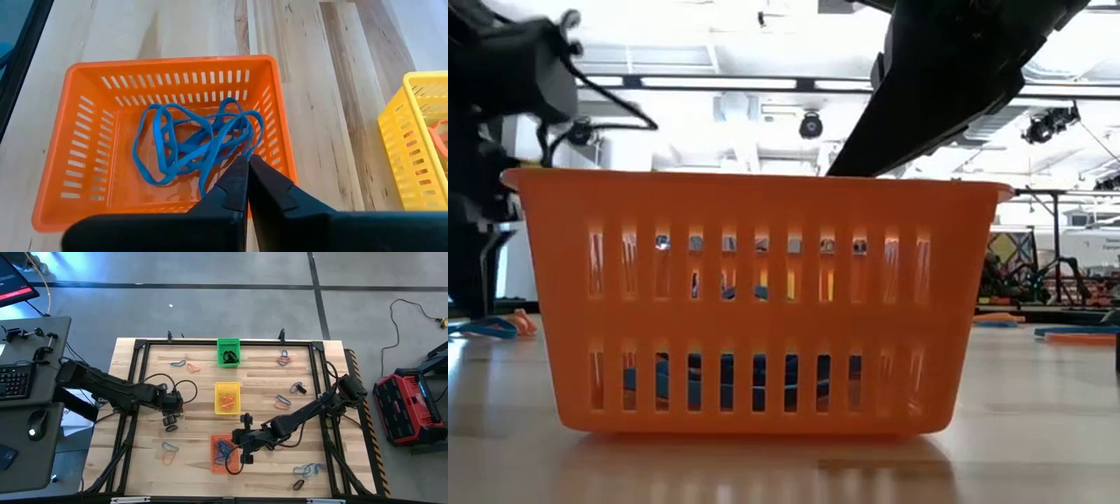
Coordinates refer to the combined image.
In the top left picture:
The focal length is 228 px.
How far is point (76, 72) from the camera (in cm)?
16.2
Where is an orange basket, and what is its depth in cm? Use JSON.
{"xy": [85, 126], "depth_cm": 16.8}
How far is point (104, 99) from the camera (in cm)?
19.0
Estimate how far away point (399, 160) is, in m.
0.18
